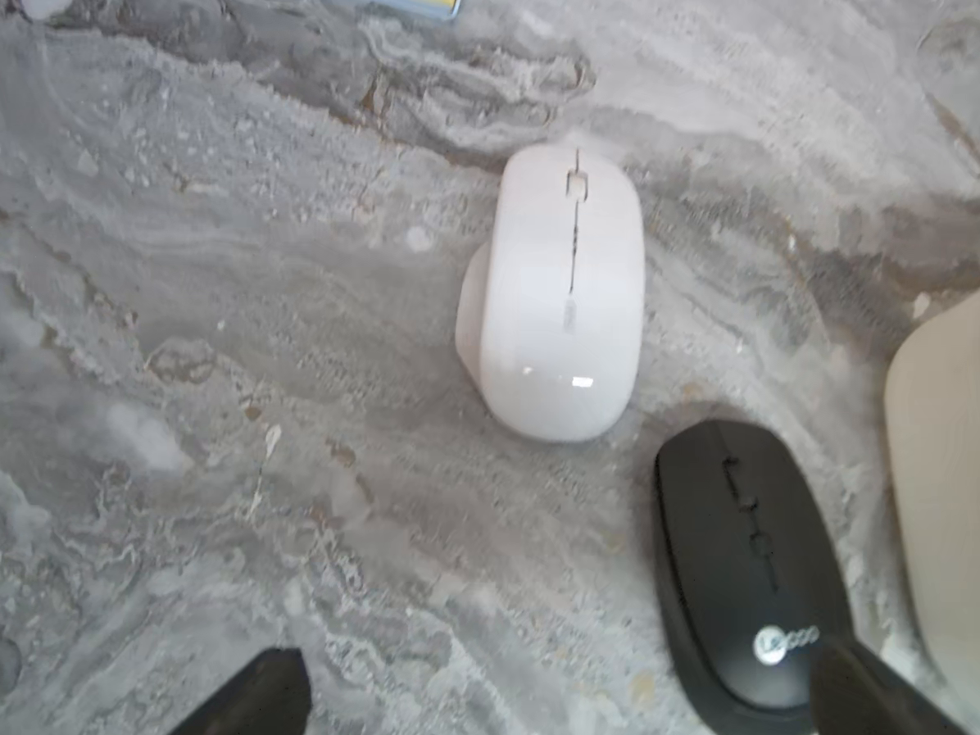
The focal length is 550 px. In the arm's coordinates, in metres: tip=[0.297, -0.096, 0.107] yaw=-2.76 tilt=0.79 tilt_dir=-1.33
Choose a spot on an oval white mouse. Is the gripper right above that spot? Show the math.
Oval white mouse: pixel (561, 292)
Where the gripper would land: (519, 602)
Offset right in the image ~ 0.010 m
Offset up in the image ~ 0.093 m
Image right, in the arm's axes = (cos(yaw), sin(yaw)) = (cos(-2.76), sin(-2.76)) = (-0.928, -0.372)
Image up, in the arm's axes = (-sin(yaw), cos(yaw)) = (0.372, -0.928)
Move = offset right * image right + offset up * image up = 0.010 * (-0.928, -0.372) + 0.093 * (0.372, -0.928) = (0.025, -0.090) m
Target = tip + move = (0.297, -0.096) + (0.025, -0.090) = (0.322, -0.186) m
Length of the move = sqrt(0.025**2 + (-0.090)**2) = 0.093 m
Lined up (within 0.02 m)? 0.093 >= 0.02, so no
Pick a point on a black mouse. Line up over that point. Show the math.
Black mouse: pixel (749, 580)
Where the gripper would land: (519, 602)
Offset right in the image ~ 0.069 m
Offset up in the image ~ 0.007 m
Image right, in the arm's axes = (cos(yaw), sin(yaw)) = (cos(-2.76), sin(-2.76)) = (-0.928, -0.372)
Image up, in the arm's axes = (-sin(yaw), cos(yaw)) = (0.372, -0.928)
Move = offset right * image right + offset up * image up = 0.069 * (-0.928, -0.372) + 0.007 * (0.372, -0.928) = (-0.061, -0.032) m
Target = tip + move = (0.297, -0.096) + (-0.061, -0.032) = (0.236, -0.128) m
Length of the move = sqrt((-0.061)**2 + (-0.032)**2) = 0.069 m
Already lined up (within 0.02 m)? 0.069 >= 0.02, so no
